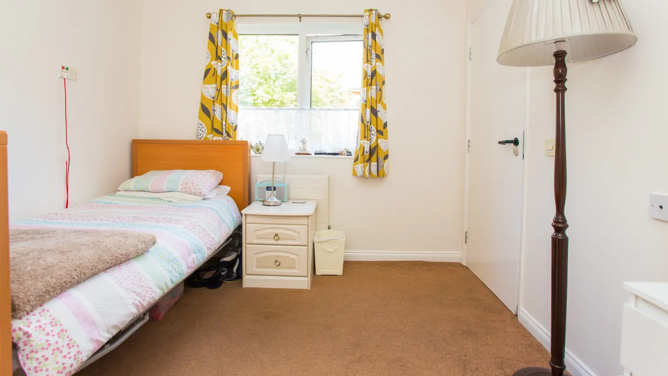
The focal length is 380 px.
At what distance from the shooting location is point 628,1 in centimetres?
137

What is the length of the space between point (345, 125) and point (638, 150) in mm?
2212

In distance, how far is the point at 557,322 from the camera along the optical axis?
1.41 metres

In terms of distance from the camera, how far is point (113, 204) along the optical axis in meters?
2.35

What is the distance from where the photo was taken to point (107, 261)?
124 centimetres

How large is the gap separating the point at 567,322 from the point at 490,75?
163 centimetres

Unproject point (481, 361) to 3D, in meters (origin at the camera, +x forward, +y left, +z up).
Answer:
(1.70, -0.66, -0.78)

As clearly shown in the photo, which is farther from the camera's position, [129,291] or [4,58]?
[4,58]

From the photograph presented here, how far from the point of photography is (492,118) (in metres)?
2.56

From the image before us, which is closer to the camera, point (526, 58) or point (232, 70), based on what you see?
point (526, 58)

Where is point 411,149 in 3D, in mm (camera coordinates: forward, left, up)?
(3209, -656, 325)

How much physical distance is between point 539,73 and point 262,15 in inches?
88.2

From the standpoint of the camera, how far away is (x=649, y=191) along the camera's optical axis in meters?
1.26

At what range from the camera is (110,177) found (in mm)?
2867

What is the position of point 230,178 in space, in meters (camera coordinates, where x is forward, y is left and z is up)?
(3.07, 0.84, 0.08)

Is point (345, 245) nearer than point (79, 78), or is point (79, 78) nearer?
point (79, 78)

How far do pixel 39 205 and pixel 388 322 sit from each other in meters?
2.10

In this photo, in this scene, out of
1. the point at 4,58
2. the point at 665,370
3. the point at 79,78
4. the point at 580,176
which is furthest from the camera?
the point at 79,78

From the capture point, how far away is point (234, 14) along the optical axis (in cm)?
314

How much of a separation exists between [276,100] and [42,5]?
165 centimetres

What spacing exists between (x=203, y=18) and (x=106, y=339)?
283cm

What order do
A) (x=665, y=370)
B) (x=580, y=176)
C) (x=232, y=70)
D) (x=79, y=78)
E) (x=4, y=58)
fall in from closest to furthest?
1. (x=665, y=370)
2. (x=580, y=176)
3. (x=4, y=58)
4. (x=79, y=78)
5. (x=232, y=70)

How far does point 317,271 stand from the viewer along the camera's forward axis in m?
2.85
